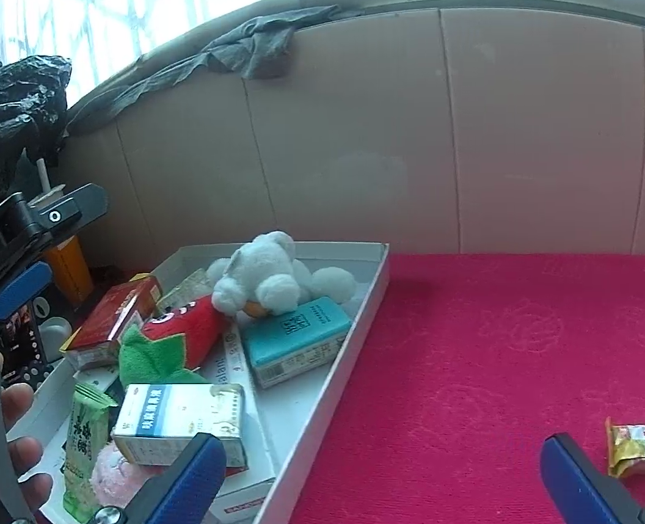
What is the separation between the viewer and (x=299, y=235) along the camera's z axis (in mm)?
421

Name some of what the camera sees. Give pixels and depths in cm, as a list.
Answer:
- white box tray (369, 303): 26.9 cm
- teal box (299, 339): 24.5 cm
- white plush (266, 272): 25.3 cm
- tiled wall (510, 144): 30.7 cm
- blue-and-white box (180, 419): 16.3 cm

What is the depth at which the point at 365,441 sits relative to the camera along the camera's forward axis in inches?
7.90

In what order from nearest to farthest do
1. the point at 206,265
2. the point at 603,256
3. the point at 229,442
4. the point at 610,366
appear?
the point at 229,442 < the point at 610,366 < the point at 603,256 < the point at 206,265

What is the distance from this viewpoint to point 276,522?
5.74 inches

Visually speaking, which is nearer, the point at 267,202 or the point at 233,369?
the point at 233,369

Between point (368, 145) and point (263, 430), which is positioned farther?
point (368, 145)

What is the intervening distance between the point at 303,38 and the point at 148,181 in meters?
0.260

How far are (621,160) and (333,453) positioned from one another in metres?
0.361

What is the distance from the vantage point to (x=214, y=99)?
370 mm

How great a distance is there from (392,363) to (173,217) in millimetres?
344

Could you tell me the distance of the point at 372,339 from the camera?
28.0cm

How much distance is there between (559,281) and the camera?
290mm

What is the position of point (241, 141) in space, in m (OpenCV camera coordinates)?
(-0.089, -0.130, 0.386)

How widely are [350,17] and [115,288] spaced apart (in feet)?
1.053

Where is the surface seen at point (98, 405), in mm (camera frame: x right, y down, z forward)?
(-145, 81, 194)

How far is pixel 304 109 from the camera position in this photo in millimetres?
352

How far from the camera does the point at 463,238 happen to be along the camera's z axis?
36.4 centimetres
